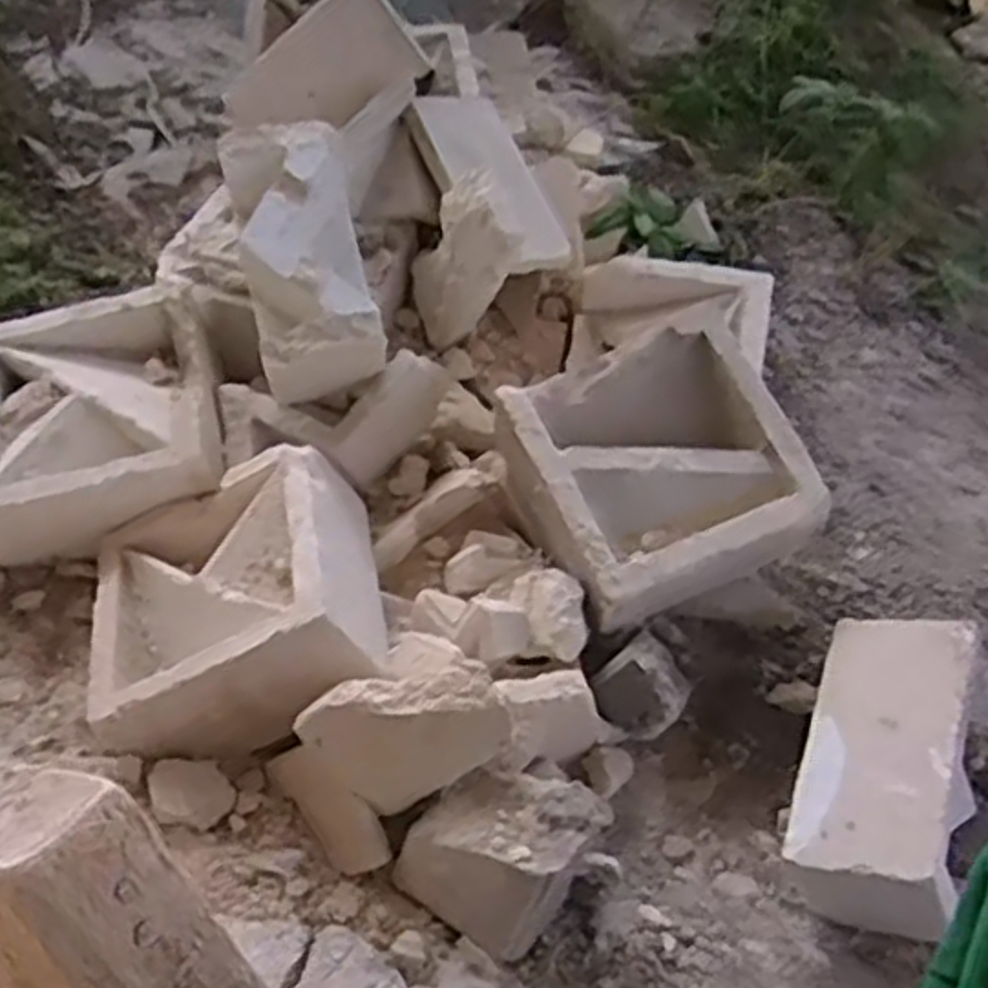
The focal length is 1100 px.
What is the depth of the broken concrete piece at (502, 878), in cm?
75.1
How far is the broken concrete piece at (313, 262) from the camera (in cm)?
91.4
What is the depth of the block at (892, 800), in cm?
78.7
